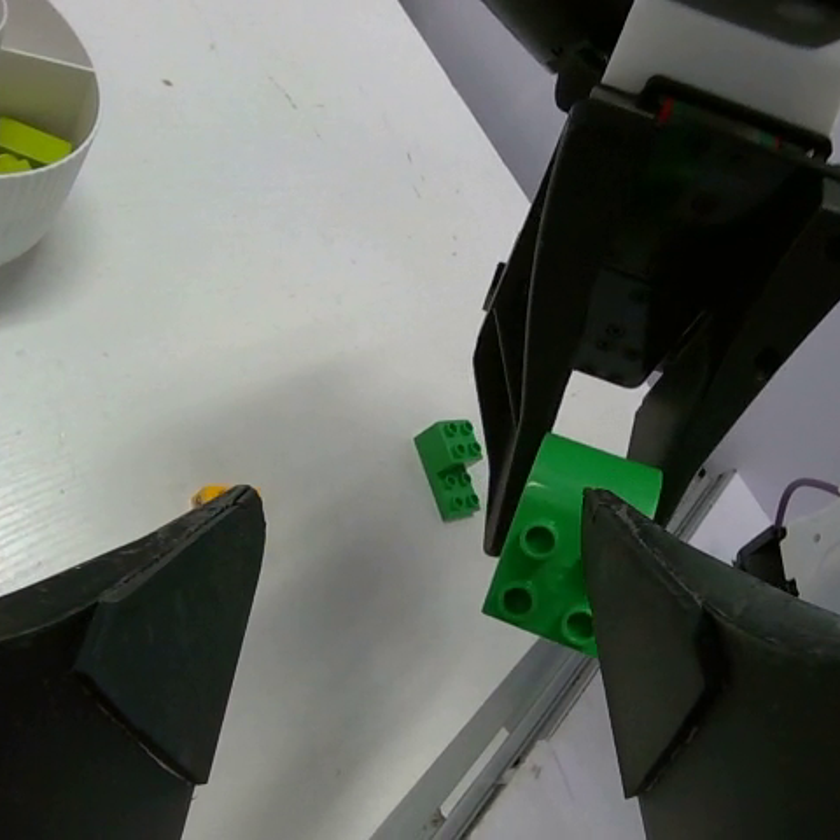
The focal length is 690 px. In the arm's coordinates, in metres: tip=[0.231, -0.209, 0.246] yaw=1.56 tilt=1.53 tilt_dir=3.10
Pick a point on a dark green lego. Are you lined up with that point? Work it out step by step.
Dark green lego: pixel (447, 447)
Spot straight below the gripper: (91, 710)
Error right in the image: about 0.170 m
Error up in the image: about 0.196 m
Image right, in the arm's axes = (cos(yaw), sin(yaw)) = (cos(1.56), sin(1.56)) = (0.011, 1.000)
Image up, in the arm's axes = (-sin(yaw), cos(yaw)) = (-1.000, 0.011)
Move = error right * image right + error up * image up = 0.170 * (0.011, 1.000) + 0.196 * (-1.000, 0.011) = (-0.194, 0.172) m
Target = tip + move = (0.231, -0.209) + (-0.194, 0.172) = (0.037, -0.037) m
Distance to move = sqrt((-0.194)^2 + 0.172^2) = 0.259 m
Lined up (within 0.02 m)? 0.259 >= 0.02, so no
